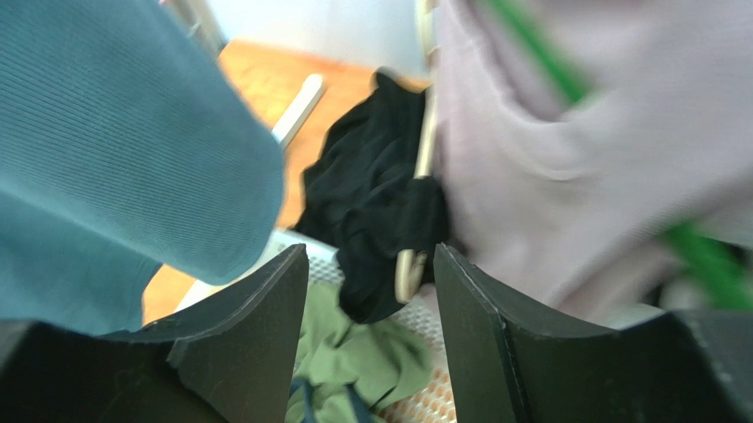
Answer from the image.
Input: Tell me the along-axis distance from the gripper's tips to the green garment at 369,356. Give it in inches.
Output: about 1.6 in
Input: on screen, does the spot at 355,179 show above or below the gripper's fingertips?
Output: above
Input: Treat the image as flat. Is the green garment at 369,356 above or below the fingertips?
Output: below
